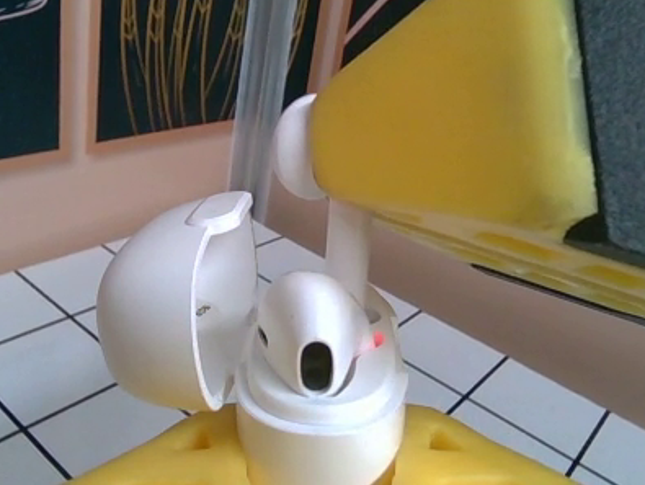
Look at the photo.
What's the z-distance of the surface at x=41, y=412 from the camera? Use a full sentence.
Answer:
The surface at x=41, y=412 is at a depth of 47.1 cm.
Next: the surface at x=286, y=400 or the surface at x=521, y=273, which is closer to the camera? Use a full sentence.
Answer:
Measured from the camera, the closer of the surface at x=286, y=400 and the surface at x=521, y=273 is the surface at x=286, y=400.
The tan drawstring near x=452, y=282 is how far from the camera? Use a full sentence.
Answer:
I can't find the tan drawstring in this picture.
